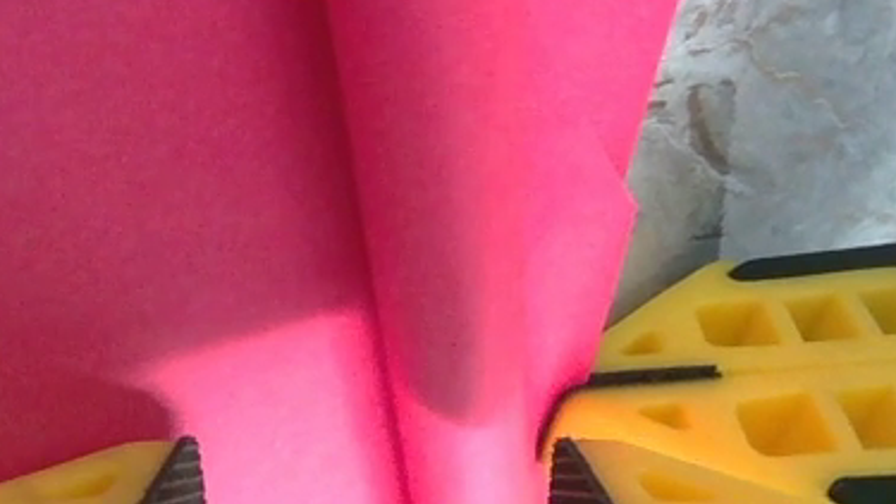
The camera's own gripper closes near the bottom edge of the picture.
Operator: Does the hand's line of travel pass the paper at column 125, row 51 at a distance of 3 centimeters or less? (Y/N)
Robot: N
